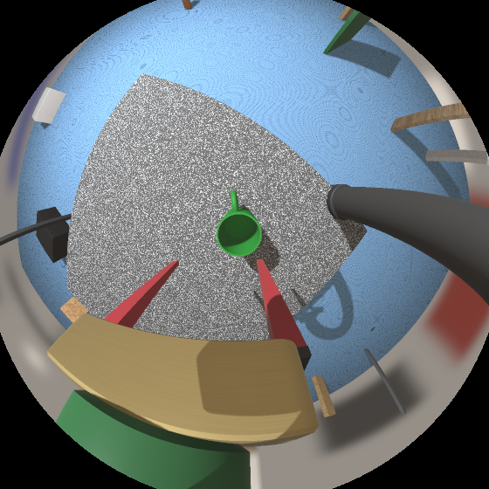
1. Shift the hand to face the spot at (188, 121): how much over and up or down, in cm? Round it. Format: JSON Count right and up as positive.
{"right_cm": -10, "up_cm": 26}
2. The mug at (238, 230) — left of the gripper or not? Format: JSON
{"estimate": false}
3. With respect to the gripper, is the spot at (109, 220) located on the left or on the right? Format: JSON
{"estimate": "left"}
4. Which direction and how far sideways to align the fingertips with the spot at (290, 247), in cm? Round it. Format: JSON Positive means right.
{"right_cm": 14}
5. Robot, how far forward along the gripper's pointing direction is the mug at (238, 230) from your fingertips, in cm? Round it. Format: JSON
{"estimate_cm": 20}
